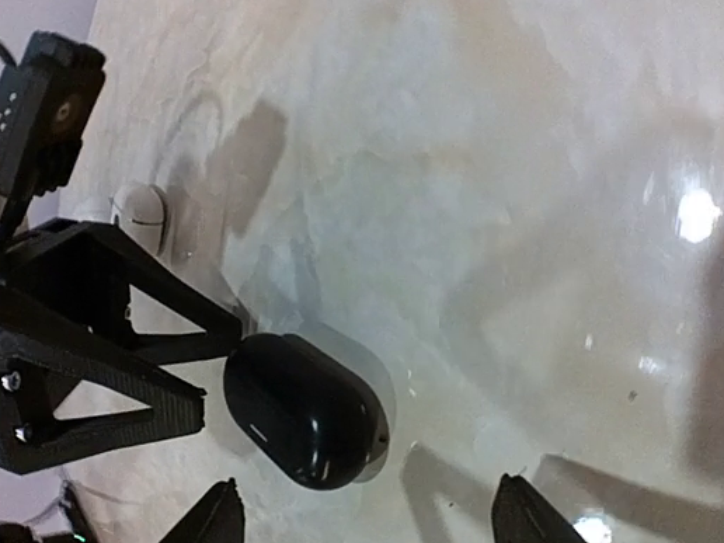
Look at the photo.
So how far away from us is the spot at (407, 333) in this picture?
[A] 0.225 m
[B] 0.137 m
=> [B] 0.137 m
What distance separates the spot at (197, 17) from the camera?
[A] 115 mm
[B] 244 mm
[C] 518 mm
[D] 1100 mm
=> [B] 244 mm
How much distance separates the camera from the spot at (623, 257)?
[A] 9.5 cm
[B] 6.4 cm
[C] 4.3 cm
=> [A] 9.5 cm
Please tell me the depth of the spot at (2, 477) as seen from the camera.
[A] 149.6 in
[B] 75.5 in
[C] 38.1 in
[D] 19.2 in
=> [D] 19.2 in
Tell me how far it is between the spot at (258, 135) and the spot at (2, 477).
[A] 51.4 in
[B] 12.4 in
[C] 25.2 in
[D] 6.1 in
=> [C] 25.2 in
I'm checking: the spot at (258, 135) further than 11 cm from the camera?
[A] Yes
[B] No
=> [A] Yes
